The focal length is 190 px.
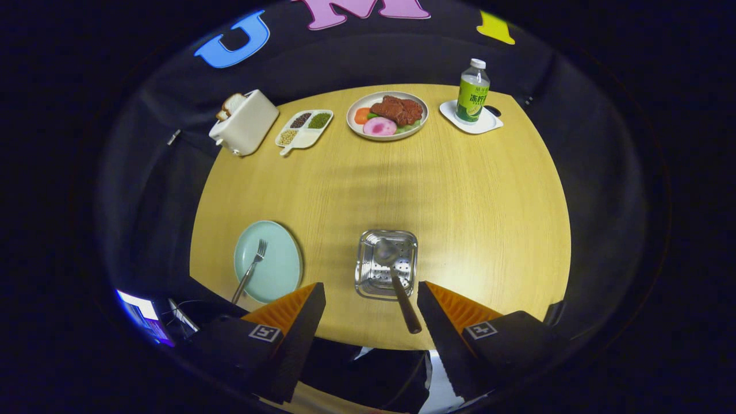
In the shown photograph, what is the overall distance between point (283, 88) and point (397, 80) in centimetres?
42.6

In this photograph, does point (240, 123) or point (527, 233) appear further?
point (240, 123)

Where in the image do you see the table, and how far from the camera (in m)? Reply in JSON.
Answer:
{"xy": [460, 190], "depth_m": 0.335}

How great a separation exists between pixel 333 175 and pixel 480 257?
351 mm

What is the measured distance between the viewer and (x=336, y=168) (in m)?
0.404

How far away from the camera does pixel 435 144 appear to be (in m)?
0.376

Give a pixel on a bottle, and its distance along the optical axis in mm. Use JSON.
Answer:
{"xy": [472, 92], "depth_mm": 254}

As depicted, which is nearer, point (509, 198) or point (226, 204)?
point (509, 198)

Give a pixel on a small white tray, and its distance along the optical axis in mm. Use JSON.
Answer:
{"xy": [486, 122], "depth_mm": 349}

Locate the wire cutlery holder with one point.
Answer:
[386, 264]

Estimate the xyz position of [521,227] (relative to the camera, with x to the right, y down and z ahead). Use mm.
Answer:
(296, 29, 287)

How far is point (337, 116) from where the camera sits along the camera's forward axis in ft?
1.538

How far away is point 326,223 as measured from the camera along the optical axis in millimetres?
367

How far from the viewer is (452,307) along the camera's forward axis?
0.315 feet

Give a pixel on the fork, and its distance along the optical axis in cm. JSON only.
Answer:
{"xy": [250, 270], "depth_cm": 35.8}

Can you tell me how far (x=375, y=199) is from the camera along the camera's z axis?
0.361 metres

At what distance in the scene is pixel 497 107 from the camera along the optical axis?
1.220ft

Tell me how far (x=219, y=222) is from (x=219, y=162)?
12.56 inches

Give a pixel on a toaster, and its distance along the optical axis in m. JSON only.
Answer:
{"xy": [244, 122], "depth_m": 0.396}

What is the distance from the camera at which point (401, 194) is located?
0.355 meters

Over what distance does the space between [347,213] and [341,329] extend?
0.876ft

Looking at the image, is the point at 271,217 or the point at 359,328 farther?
the point at 271,217

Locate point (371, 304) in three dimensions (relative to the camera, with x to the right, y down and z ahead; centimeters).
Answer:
(-0.1, 18.4, 30.2)
